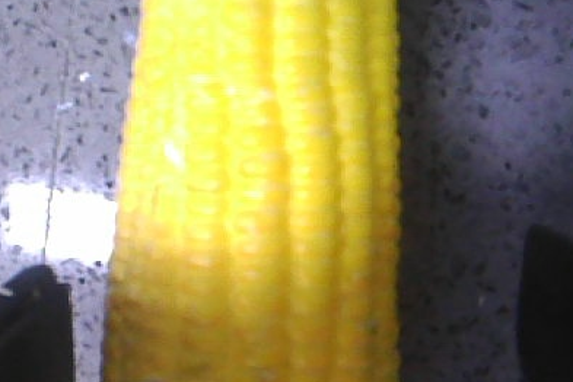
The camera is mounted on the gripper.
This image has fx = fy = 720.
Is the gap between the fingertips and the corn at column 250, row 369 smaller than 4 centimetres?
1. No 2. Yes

2.

